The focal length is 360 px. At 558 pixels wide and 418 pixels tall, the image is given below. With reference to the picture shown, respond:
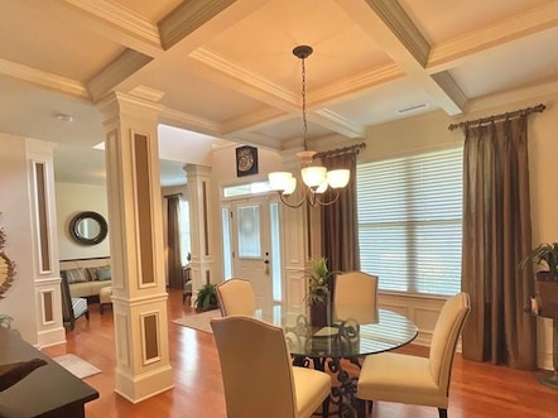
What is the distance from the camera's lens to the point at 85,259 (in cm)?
773

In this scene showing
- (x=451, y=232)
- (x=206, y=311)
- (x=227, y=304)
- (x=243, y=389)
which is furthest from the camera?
(x=206, y=311)

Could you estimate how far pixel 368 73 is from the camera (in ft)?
9.86

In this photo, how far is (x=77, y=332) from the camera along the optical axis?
198 inches

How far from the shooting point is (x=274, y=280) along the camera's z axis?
5.94 meters

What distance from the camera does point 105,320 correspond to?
18.9ft

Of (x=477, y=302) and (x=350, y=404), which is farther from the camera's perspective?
(x=477, y=302)

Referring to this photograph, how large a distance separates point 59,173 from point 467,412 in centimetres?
726

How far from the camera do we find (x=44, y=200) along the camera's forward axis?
4.70m

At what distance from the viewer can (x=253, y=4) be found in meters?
1.85

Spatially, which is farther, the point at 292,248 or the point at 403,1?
the point at 292,248

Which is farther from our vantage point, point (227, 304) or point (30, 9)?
point (227, 304)

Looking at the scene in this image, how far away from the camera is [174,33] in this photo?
2136 mm

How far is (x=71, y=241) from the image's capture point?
7651 millimetres

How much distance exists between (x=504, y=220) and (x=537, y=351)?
127cm

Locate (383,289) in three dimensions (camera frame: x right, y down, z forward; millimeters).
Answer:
(1287, 1009, 4335)

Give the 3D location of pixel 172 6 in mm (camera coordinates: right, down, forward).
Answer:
(-579, -1085, 2069)

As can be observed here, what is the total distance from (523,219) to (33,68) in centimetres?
420

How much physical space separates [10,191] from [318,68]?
12.8ft

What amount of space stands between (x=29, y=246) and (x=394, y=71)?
453cm

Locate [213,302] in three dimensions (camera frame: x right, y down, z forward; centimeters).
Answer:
(-116, 169, 631)

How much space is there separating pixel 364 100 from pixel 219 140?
3.68 metres

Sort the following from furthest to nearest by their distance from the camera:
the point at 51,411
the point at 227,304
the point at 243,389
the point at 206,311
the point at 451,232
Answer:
the point at 206,311 > the point at 451,232 > the point at 227,304 > the point at 243,389 > the point at 51,411
